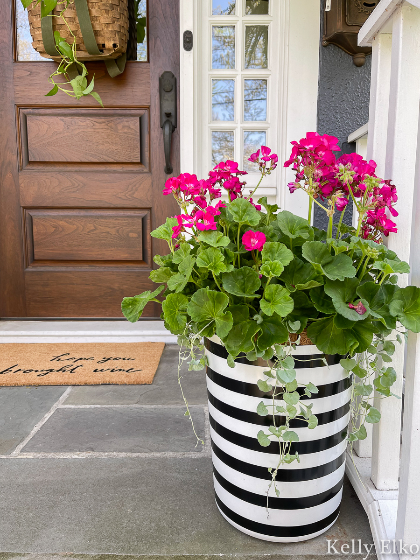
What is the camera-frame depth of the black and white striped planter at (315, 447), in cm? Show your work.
Edges: (297, 346), (297, 541)
True size parallel to the image plane ≈ 34.1 cm
Size in pixels = 541 − 346 = 195 px
Focal length ≈ 420 px
Depth = focal length × true size / size in pixels = 420 × 34.1 / 195 = 73.4 cm
